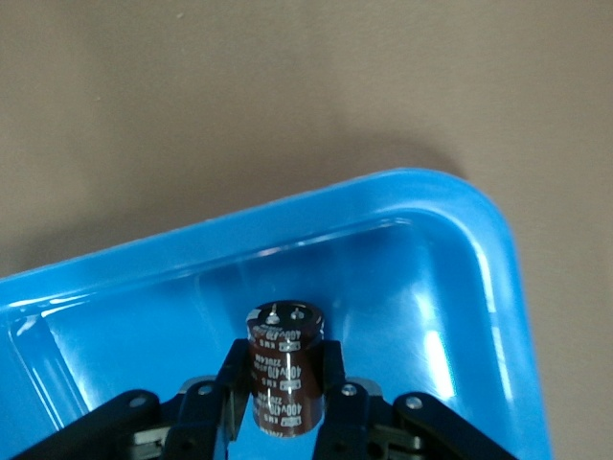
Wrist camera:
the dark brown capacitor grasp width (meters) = 0.026
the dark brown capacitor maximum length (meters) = 0.050
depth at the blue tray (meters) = 0.129
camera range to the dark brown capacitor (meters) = 0.133
